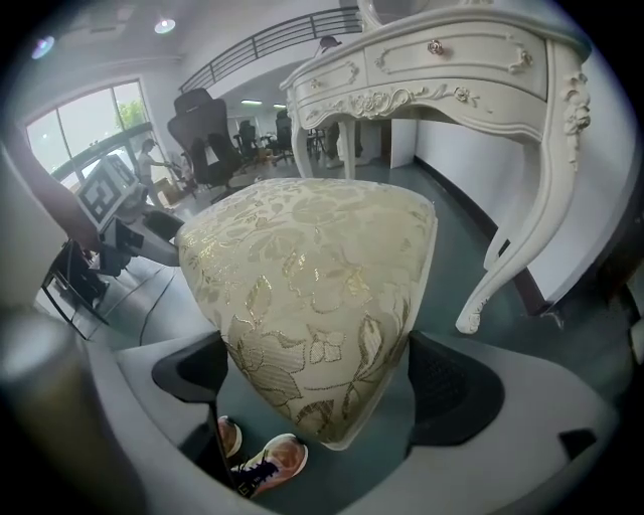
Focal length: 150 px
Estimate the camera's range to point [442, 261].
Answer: 58.7 centimeters
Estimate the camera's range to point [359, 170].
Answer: 164.0 centimeters
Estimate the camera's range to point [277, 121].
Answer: 241.0 centimeters
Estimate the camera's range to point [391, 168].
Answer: 159.8 centimeters
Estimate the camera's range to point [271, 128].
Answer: 283.1 centimeters
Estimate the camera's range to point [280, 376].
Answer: 8.4 centimeters
